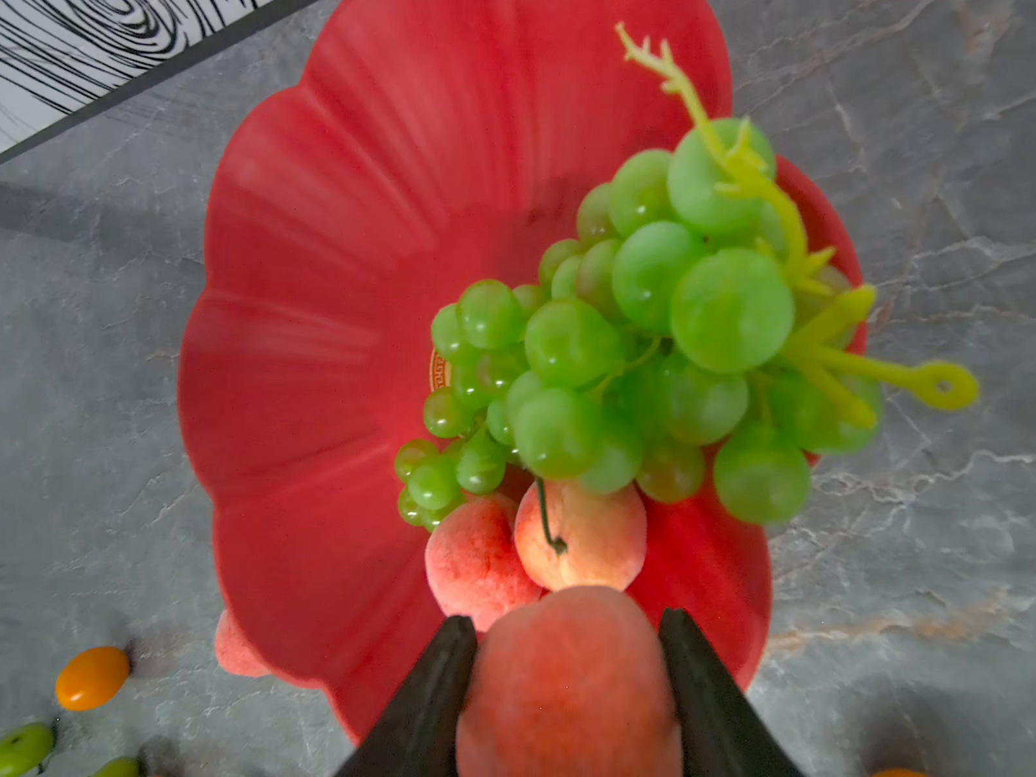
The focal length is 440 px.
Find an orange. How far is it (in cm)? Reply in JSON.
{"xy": [92, 678], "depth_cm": 27.5}
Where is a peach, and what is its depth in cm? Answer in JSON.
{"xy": [567, 708], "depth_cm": 7.3}
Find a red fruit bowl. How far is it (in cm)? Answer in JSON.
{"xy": [403, 179], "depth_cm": 19.4}
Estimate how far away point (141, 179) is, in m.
0.303
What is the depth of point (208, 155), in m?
0.273
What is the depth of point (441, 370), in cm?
19.8
